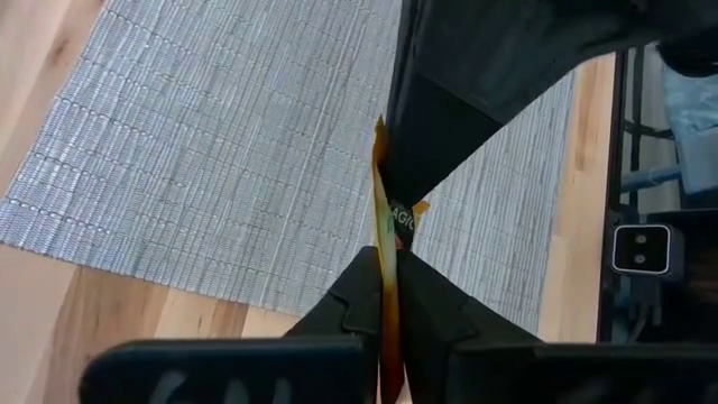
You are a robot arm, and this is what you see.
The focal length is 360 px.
What depth does the camera see pixel x=471, y=147 at (centimetres)?
Answer: 9.7 centimetres
Estimate how far from the lens pixel x=460, y=293 is. Report lengths in centimetres.
Answer: 7.7 centimetres
Is pixel x=319, y=132 more than 10 centimetres from where the picture was taken?
Answer: yes
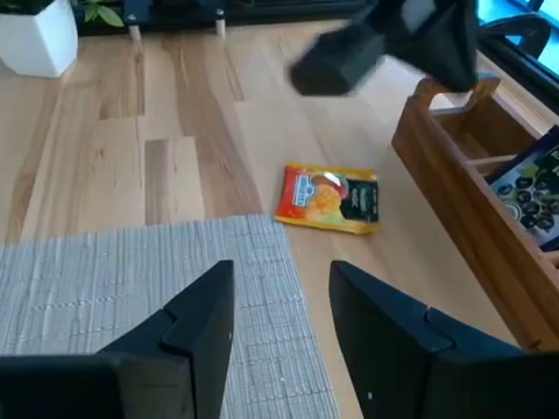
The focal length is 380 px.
What depth does the camera see pixel x=363, y=54 at (centimetres)?
Answer: 19.8 centimetres
Estimate how far from the lens pixel x=150, y=94 is. Report lengths in centimetres.
Answer: 37.9 centimetres
Is pixel x=423, y=267 more than 10 centimetres from where the picture was taken?
Answer: yes
